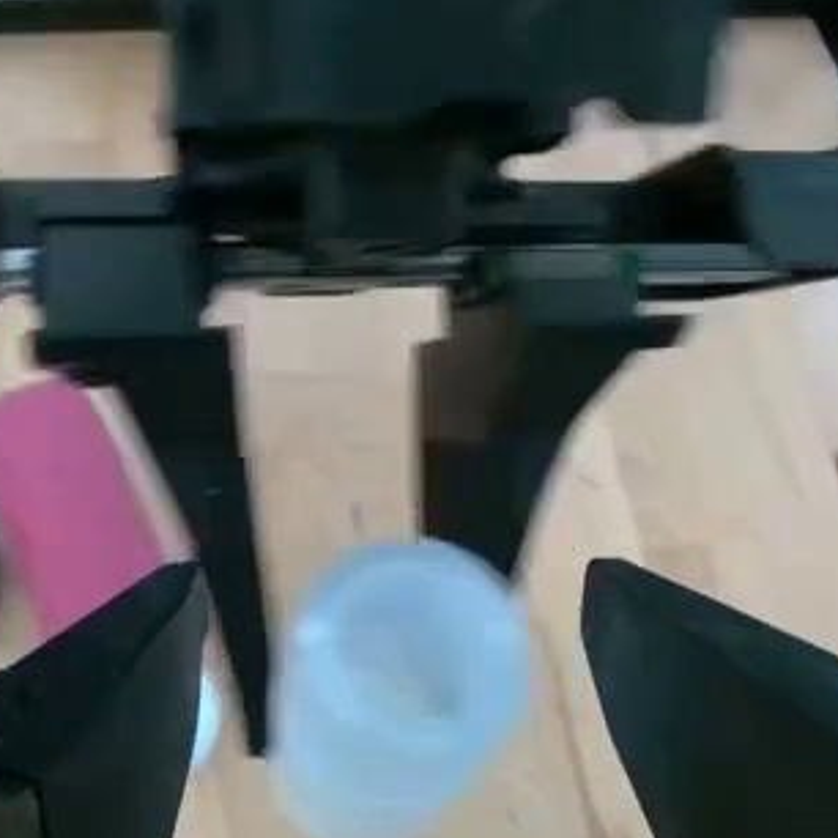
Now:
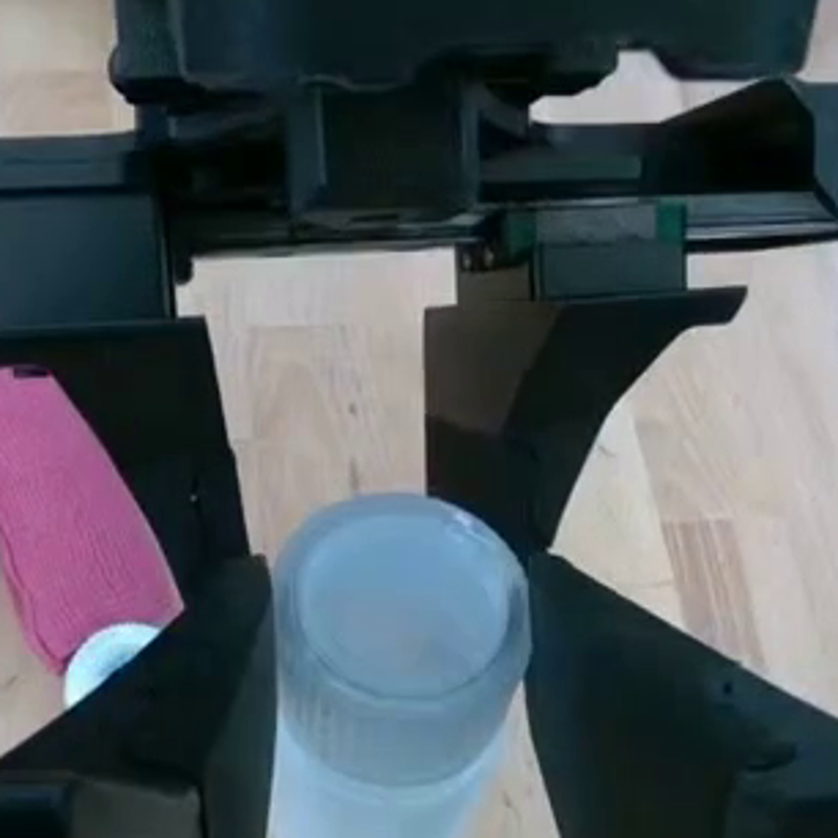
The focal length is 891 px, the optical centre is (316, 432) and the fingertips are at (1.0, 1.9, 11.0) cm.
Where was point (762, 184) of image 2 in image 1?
[704, 236]
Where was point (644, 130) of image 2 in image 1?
[603, 187]
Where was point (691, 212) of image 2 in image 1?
[644, 257]
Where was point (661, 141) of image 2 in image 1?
[617, 196]
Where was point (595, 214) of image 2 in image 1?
[561, 257]
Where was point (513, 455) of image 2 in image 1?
[494, 462]
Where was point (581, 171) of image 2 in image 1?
[552, 217]
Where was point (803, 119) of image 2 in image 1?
[735, 182]
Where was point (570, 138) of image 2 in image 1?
[538, 193]
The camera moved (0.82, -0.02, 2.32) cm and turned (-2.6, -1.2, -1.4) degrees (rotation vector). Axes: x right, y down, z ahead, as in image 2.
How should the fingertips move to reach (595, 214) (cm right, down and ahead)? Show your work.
In image 1: (561, 257)
Lens distortion: small
Corrected for the turn = (561, 257) rotated by (2.6, 1.2, 1.4) degrees = (589, 220)
Parallax in x = 589 - 595 = -6 px, too small to triangulate
Depth ≈ 11.9 cm
Right of the camera = (x - centre x) * depth / focal length = (595 - 316) * 11.9 / 891 = 3.7 cm
Down from the camera = (y - centre y) * depth / focal length = (214 - 432) * 11.9 / 891 = -2.9 cm
Offset = (right, down, depth) - fingertips = (3.7, -2.9, 11.9) - (1.0, 1.9, 11.0) = (2.7, -4.8, 0.9) cm
Is that point where the fingertips would close? no
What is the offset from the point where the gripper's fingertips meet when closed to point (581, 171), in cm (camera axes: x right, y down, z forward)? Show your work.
In image 1: (552, 217)
Lens distortion: small
Corrected for the turn = (552, 217) rotated by (2.6, 1.2, 1.4) degrees = (581, 179)
Parallax in y = 179 - 171 = 8 px, too small to triangulate
Depth ≈ 12.3 cm
Right of the camera = (x - centre x) * depth / focal length = (581 - 316) * 12.3 / 891 = 3.7 cm
Down from the camera = (y - centre y) * depth / focal length = (171 - 432) * 12.3 / 891 = -3.6 cm
Offset = (right, down, depth) - fingertips = (3.7, -3.6, 12.3) - (1.0, 1.9, 11.0) = (2.7, -5.5, 1.3) cm
Is that point where the fingertips would close? no
